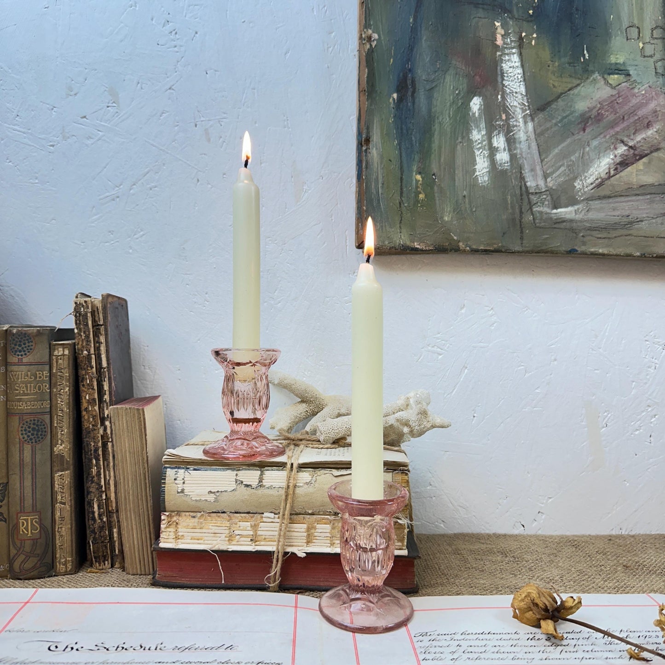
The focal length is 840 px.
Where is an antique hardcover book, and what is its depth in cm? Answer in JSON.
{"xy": [95, 417], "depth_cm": 68.4}
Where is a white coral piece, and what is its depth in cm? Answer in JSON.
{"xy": [339, 413], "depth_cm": 71.6}
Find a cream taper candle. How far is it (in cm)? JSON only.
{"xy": [367, 379], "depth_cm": 55.1}
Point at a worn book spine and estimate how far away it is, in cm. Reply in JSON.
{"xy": [92, 437], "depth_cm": 68.3}
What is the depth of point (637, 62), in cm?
78.6
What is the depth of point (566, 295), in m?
0.80
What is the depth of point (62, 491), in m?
0.67
